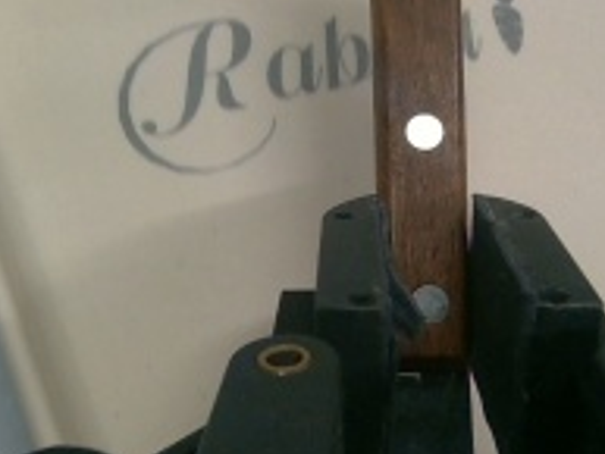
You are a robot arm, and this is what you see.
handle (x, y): <415, 61>
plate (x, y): plate not visible
